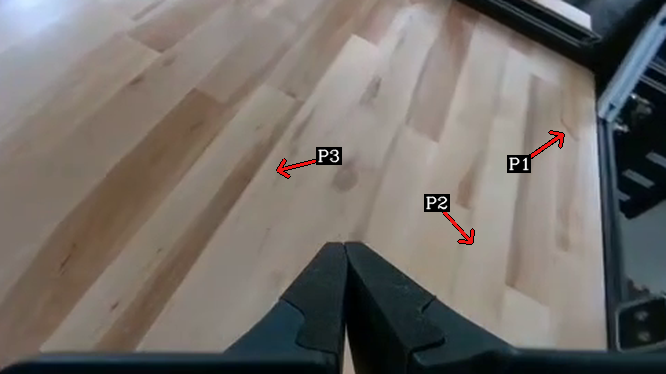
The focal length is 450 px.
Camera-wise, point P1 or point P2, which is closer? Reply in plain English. Going with point P2.
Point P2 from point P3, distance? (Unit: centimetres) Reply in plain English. I get 17.4cm.
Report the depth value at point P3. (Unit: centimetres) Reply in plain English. About 36.0cm from the camera.
